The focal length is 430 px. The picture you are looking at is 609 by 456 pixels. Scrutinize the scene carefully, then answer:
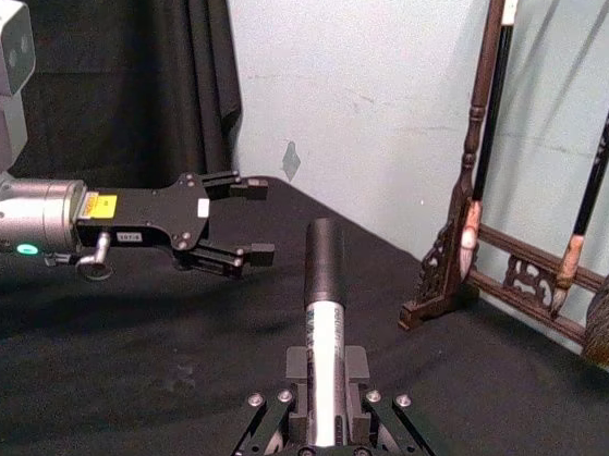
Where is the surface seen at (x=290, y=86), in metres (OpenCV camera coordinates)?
(-0.025, -0.247, 0.745)

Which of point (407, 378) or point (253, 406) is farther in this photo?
point (407, 378)

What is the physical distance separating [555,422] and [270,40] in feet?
2.321

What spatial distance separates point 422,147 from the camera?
50.3 cm

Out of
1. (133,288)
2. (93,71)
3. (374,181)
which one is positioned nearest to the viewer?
(133,288)

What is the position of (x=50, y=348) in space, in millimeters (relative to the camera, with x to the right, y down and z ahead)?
(-225, 107, 379)

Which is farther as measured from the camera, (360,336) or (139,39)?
(139,39)

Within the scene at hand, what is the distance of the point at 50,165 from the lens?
817 mm

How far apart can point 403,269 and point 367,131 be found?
7.75 inches

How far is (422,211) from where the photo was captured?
1.716 ft

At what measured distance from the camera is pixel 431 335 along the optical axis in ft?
1.322

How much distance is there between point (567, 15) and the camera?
33.4 cm

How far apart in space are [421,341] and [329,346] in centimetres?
26.9

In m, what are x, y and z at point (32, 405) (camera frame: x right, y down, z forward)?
(-0.204, 0.133, 0.321)

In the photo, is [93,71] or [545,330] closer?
[545,330]

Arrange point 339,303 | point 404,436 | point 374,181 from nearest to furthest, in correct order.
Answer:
point 404,436, point 339,303, point 374,181

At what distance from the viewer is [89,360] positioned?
0.367 metres

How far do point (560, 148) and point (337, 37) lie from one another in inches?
14.02

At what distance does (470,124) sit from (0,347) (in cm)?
45.3

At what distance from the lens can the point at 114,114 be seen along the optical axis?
0.860 meters

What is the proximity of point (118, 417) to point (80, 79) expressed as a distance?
70.7cm

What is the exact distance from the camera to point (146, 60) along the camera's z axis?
2.835 ft

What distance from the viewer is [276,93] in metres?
0.794
